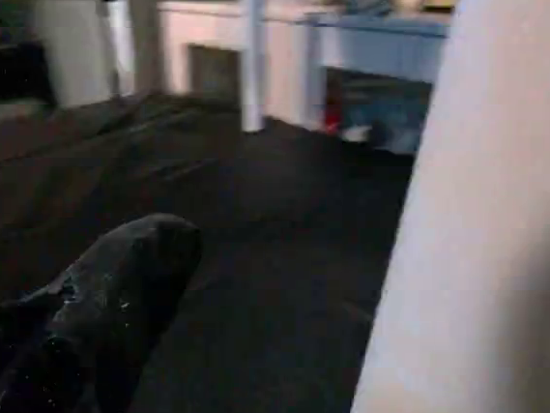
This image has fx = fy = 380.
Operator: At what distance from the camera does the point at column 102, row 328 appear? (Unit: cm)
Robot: 7.0
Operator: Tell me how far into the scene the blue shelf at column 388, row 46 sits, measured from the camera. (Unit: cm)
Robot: 58.4
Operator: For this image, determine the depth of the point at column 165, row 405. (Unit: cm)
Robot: 21.4
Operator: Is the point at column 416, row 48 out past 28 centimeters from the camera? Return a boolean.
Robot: True
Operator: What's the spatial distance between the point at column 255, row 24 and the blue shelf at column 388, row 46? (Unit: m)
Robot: 0.206
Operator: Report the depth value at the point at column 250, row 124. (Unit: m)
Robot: 0.633
